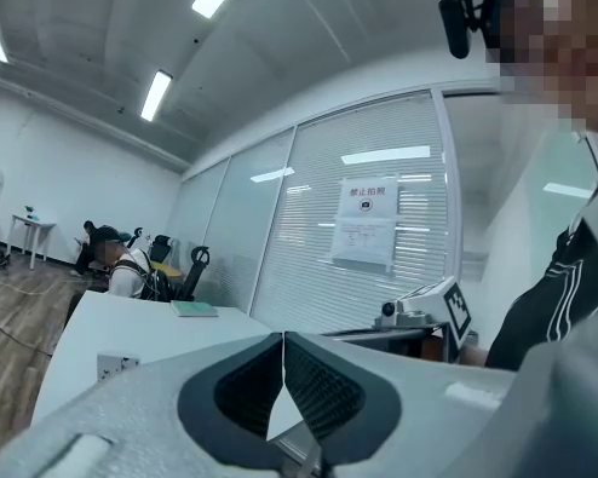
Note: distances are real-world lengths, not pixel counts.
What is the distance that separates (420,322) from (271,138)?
2.04 meters

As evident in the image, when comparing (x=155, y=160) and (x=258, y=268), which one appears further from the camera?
(x=155, y=160)

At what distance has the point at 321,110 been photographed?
1499mm

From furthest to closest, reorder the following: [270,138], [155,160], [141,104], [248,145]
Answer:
[155,160], [141,104], [248,145], [270,138]

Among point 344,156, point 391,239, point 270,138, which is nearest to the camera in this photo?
point 391,239

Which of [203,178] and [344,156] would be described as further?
[203,178]

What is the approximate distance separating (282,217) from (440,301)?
1.22m

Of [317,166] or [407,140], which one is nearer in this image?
[407,140]

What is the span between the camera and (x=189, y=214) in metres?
2.66

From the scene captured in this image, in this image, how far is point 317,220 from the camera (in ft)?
3.77

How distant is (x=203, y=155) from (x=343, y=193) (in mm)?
3281

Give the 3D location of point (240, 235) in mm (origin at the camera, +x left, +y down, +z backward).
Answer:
(534, -35, -1611)

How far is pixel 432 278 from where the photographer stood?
70.9cm

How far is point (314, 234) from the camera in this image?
1.14m

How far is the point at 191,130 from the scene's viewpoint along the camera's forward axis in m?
3.34

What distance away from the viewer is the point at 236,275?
1489 millimetres

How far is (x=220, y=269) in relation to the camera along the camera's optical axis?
1658 mm

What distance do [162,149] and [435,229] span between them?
460.1cm

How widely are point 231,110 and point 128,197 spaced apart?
2786 millimetres

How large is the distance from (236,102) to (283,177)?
8.522 feet

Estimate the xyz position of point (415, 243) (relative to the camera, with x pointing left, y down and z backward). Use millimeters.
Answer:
(-551, 21, -790)

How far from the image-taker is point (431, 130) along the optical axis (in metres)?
0.85

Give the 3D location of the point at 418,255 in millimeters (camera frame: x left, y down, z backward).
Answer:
(-553, 76, -771)
